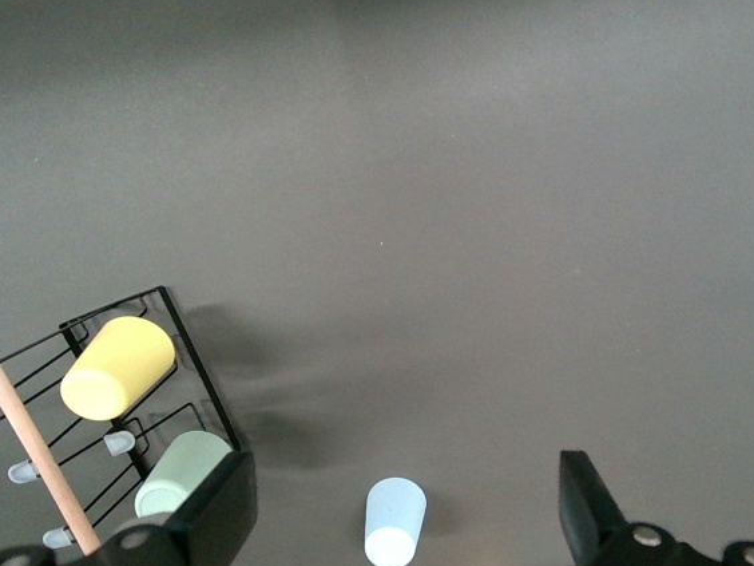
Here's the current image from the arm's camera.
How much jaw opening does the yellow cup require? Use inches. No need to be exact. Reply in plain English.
My estimate is 3 in.
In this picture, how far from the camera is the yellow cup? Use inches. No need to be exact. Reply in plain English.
That's 19 in.
